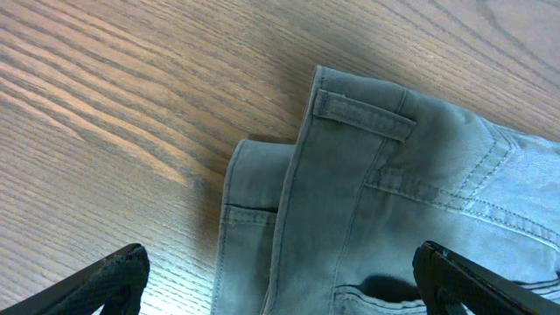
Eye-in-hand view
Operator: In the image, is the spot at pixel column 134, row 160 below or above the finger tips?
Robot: above
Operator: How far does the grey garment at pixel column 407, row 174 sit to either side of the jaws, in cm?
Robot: right: 8.5 cm
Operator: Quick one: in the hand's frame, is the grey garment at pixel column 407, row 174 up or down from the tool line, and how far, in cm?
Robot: down: 2.2 cm
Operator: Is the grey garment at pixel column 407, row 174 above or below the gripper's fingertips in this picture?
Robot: above
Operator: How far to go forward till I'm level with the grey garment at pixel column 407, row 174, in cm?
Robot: 9.7 cm
